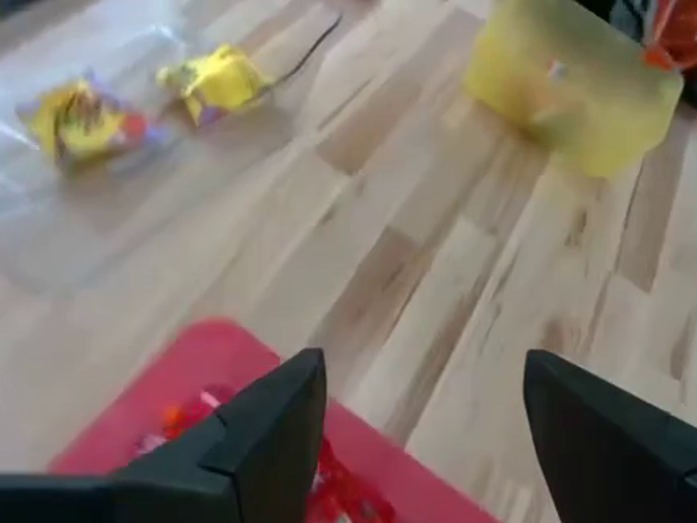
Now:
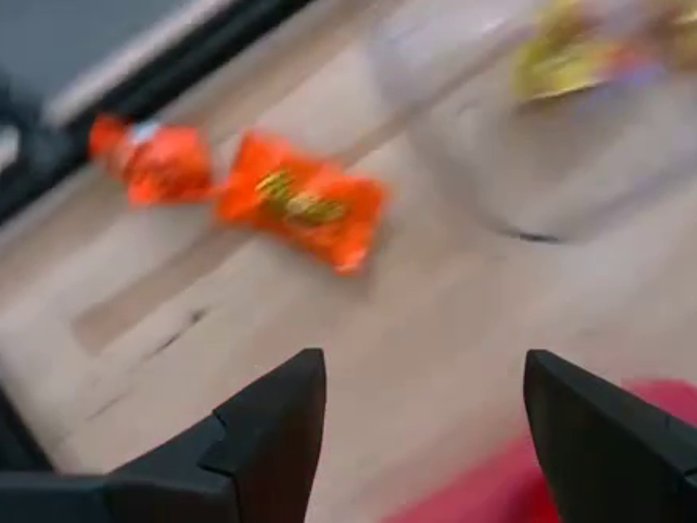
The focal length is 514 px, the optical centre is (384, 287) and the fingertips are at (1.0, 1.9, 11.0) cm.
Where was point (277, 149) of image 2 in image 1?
out of view
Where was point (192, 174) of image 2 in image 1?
out of view
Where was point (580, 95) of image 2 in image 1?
[119, 156]
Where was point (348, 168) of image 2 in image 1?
out of view
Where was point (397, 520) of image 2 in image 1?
out of view
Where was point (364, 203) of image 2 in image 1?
out of view
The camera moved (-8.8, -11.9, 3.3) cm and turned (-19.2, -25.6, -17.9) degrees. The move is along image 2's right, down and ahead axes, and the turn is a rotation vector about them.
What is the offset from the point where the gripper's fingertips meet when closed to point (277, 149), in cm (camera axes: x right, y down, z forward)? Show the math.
In image 1: out of view, so can't triangulate
Depth by eye ≈ 28.8 cm
Right of the camera = (x − centre x) × depth / focal length = (277 − 384) × 28.8 / 514 = -6.0 cm
Down from the camera = (y − centre y) × depth / focal length = (149 − 287) × 28.8 / 514 = -7.7 cm
From the fingertips = (right, down, depth) − fingertips = (-6.0, -7.7, 28.8) − (1.0, 1.9, 11.0) = (-7.0, -9.6, 17.8) cm
Between the fingers? no
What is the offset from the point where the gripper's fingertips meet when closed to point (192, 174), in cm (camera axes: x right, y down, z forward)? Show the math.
In image 1: out of view, so can't triangulate
Depth by eye ≈ 27.7 cm
Right of the camera = (x − centre x) × depth / focal length = (192 − 384) × 27.7 / 514 = -10.3 cm
Down from the camera = (y − centre y) × depth / focal length = (174 − 287) × 27.7 / 514 = -6.1 cm
From the fingertips = (right, down, depth) − fingertips = (-10.3, -6.1, 27.7) − (1.0, 1.9, 11.0) = (-11.3, -8.0, 16.7) cm
Between the fingers? no
